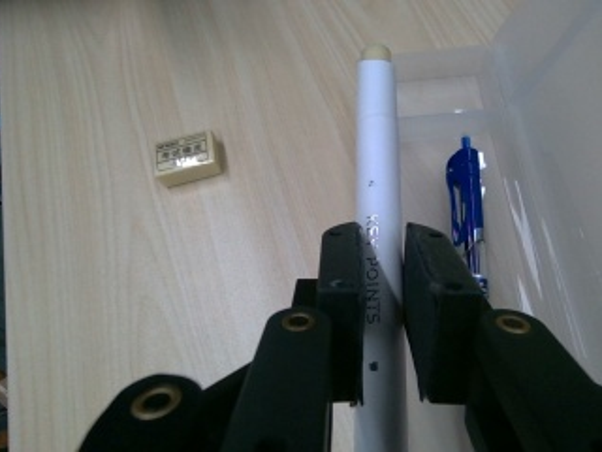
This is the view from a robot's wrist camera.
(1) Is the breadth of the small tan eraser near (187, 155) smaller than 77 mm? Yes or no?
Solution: yes
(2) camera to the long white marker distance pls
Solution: approx. 77 mm
